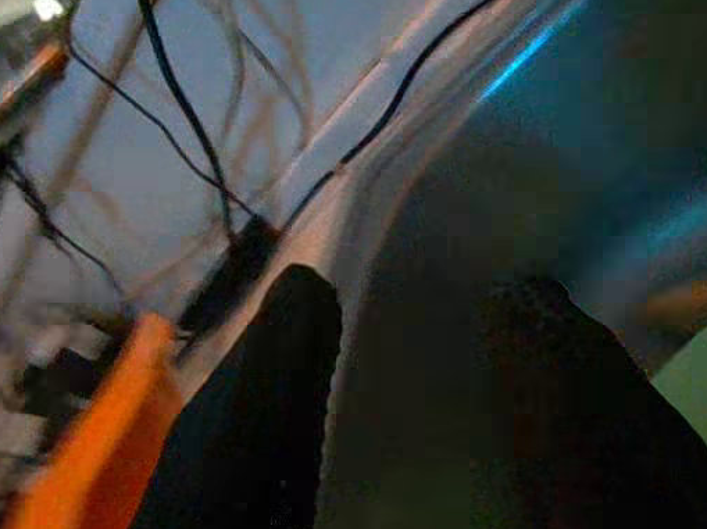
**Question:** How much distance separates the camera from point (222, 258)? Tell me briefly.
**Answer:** Along the camera's viewing axis, point (222, 258) is 532 mm out.

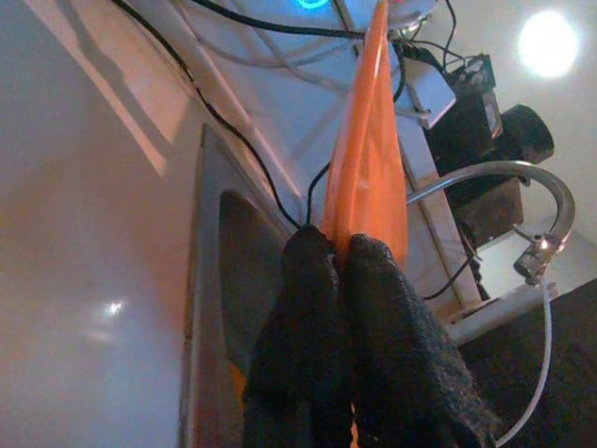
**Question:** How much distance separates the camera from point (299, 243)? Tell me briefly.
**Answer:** Along the camera's viewing axis, point (299, 243) is 86 mm out.

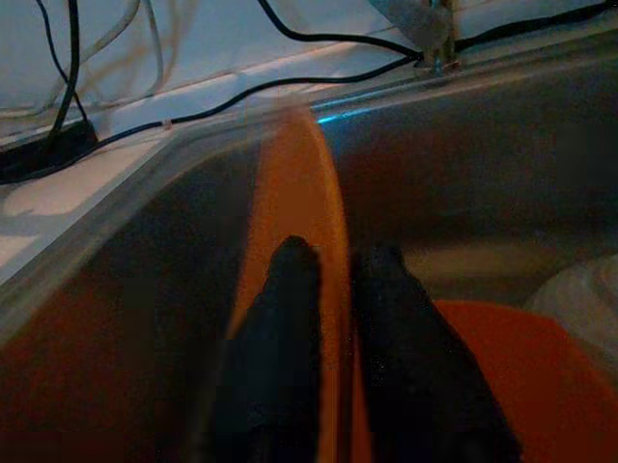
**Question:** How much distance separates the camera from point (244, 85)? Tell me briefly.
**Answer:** Along the camera's viewing axis, point (244, 85) is 407 mm out.

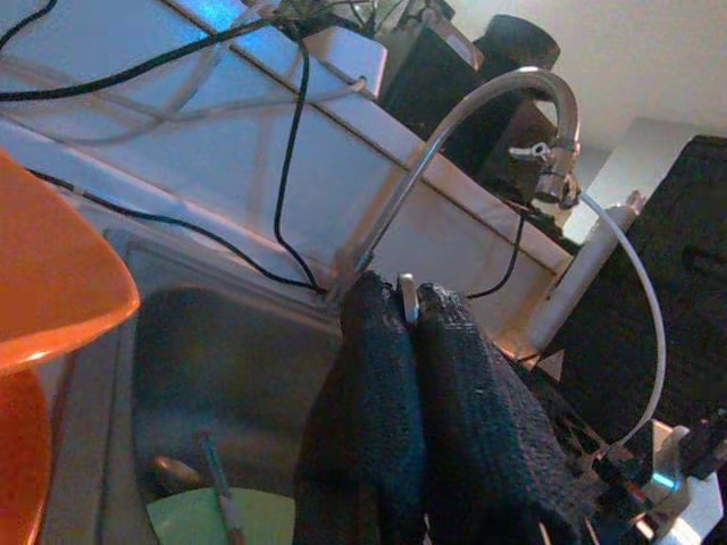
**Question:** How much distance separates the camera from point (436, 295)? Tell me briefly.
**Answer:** Along the camera's viewing axis, point (436, 295) is 86 mm out.

